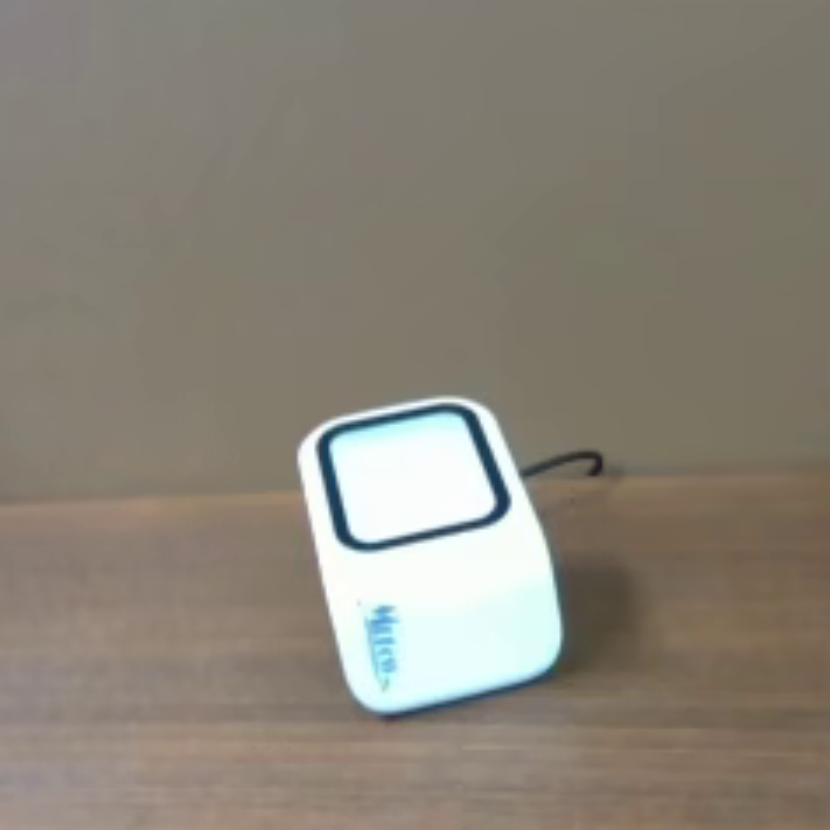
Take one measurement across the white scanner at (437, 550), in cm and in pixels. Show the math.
Actual span: about 8.6 cm
Endpoints: (324, 574), (540, 529)
Apparent span = sqrt((540 - 324)^2 + (574 - 529)^2) = 221 px
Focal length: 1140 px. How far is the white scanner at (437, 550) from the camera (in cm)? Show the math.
Depth = focal length * actual span / apparent span = 1140 * 8.6 / 221 = 44.4 cm
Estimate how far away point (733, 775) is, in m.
0.396
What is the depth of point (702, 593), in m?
0.511
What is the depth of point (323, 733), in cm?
45.0
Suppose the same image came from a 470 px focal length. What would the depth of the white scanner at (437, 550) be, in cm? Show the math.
Depth = focal length * actual span / apparent span = 470 * 8.6 / 221 = 18.3 cm
